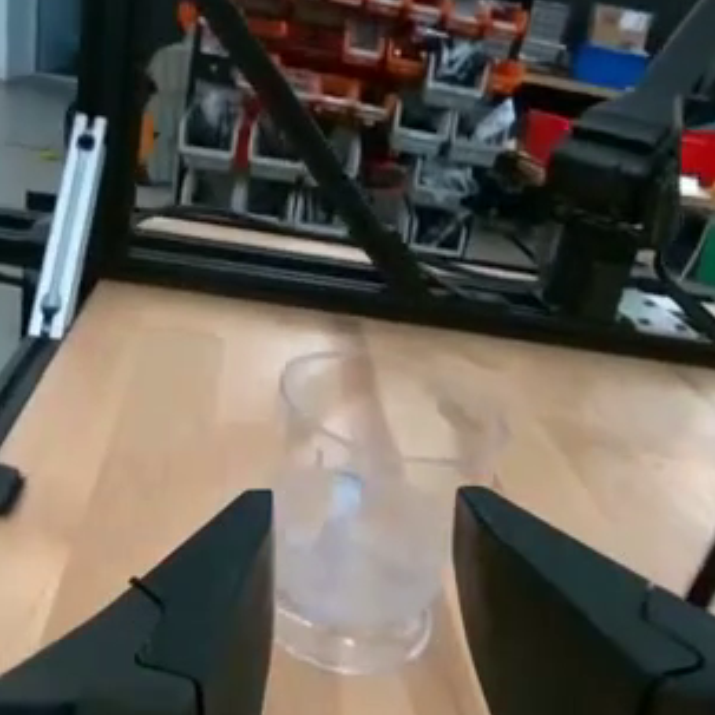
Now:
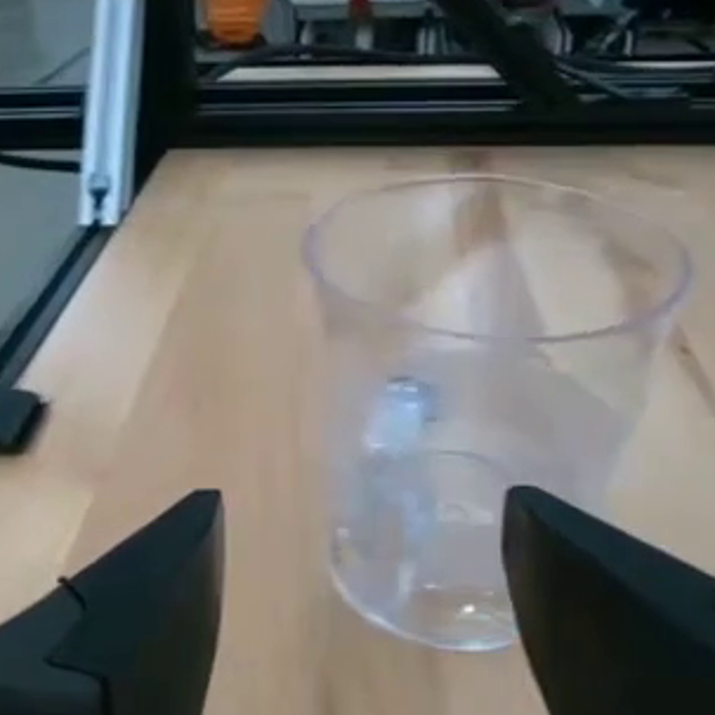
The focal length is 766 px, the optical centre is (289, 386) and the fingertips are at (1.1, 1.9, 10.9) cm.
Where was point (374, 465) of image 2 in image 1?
[308, 534]
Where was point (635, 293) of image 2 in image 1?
[466, 442]
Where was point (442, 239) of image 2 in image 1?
[332, 388]
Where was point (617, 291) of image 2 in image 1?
[454, 439]
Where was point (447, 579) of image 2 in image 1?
[349, 620]
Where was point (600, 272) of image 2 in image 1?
[442, 425]
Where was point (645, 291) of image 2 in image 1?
[472, 442]
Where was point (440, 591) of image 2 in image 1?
[341, 631]
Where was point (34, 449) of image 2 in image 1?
[17, 512]
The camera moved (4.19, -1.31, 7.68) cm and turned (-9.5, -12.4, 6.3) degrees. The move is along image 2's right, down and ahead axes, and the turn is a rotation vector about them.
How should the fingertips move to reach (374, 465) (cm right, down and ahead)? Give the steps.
Same point in image 1: (308, 534)
Lens distortion: small
Corrected for the turn = (308, 534) rotated by (9.5, 12.4, -6.3) degrees = (485, 395)
Shift in x = 485 - 374 = 111 px
Pixels from centre = 485 - 289 = 196 px
Depth = (focal length * move right - pixels from centre * move ahead) / shift = (766 * 4.19 - 196 * 7.68) / 111 = (3209.54 - 1505.28) / 111 = 1704.26 / 111 = 15.4 cm
Right of the camera = (x - centre x) * depth / focal length = (374 - 289) * 15.4 / 766 = 1.7 cm
Down from the camera = (y - centre y) * depth / focal length = (465 - 386) * 15.4 / 766 = 1.6 cm
Offset = (right, down, depth) - fingertips = (1.7, 1.6, 15.4) - (1.1, 1.9, 10.9) = (0.6, -0.3, 4.5) cm
Between the fingers? no
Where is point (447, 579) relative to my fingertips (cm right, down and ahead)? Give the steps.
Same point in image 1: (349, 620)
Lens distortion: small
Corrected for the turn = (349, 620) rotated by (9.5, 12.4, -6.3) degrees = (535, 476)
Shift in y = 476 - 579 = -103 px
Pixels from centre = 476 - 386 = 90 px
Depth = (focal length * move down - pixels from centre * move ahead) / shift = (766 * (-1.31) - 90 * 7.68) / (-103) = (-1003.46 - 691.2) / (-103) = -1694.66 / (-103) = 16.5 cm
Right of the camera = (x - centre x) * depth / focal length = (447 - 289) * 16.5 / 766 = 3.4 cm
Down from the camera = (y - centre y) * depth / focal length = (579 - 386) * 16.5 / 766 = 4.2 cm
Offset = (right, down, depth) - fingertips = (3.4, 4.2, 16.5) - (1.1, 1.9, 10.9) = (2.3, 2.3, 5.6) cm
Between the fingers? no
